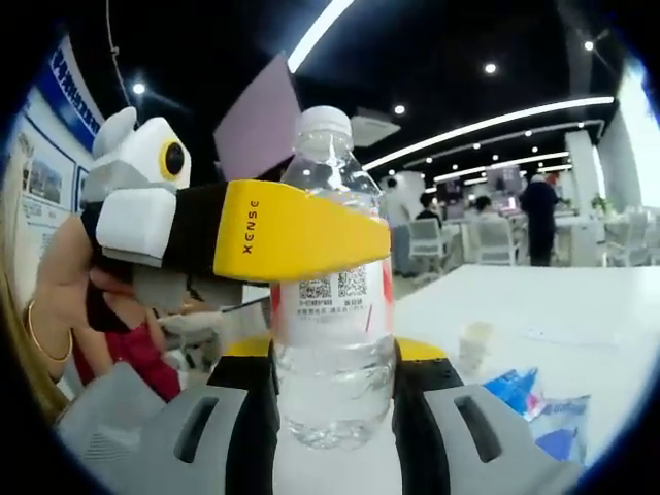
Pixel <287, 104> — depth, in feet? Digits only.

1.7

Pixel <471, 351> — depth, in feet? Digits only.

0.9

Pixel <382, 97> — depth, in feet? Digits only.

8.7

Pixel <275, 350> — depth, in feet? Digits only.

0.3

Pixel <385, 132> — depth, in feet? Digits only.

10.5

